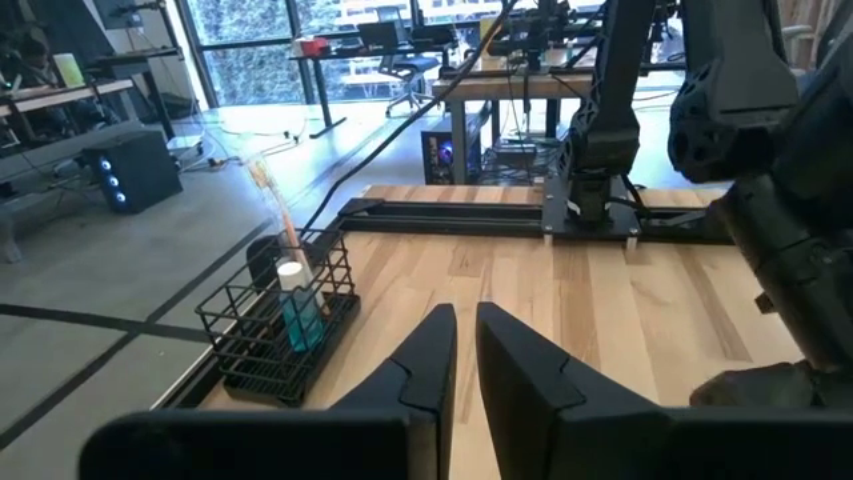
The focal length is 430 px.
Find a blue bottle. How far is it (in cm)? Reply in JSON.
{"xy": [300, 311], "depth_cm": 38.9}
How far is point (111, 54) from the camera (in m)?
3.456
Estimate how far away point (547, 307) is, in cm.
46.9
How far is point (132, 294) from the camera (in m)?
2.181
